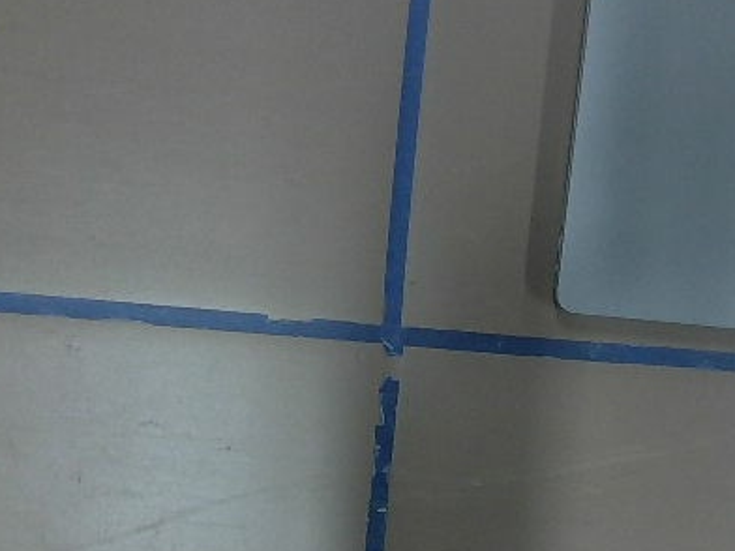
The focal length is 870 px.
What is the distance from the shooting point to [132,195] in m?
0.437

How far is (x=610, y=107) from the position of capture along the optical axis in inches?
17.14

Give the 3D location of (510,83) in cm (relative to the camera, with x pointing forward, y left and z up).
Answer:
(44.0, -7.2, 9.6)

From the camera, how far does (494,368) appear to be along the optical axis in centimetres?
44.4

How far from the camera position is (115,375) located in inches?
17.28

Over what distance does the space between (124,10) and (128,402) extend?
19.1 centimetres

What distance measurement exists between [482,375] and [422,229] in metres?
0.081

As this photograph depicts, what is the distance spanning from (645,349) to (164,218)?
0.833ft

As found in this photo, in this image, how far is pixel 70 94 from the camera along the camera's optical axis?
0.434m

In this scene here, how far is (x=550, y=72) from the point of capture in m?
0.440

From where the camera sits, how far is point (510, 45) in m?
0.439

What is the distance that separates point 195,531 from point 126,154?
0.193 meters

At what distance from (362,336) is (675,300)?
0.161 metres

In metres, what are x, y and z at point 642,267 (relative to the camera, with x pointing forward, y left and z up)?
(0.437, -0.139, 0.004)

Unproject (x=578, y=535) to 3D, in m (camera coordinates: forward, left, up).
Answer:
(0.447, -0.111, -0.137)

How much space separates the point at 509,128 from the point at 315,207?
0.105m

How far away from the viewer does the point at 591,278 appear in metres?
0.436

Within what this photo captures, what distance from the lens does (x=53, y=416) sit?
0.439 metres
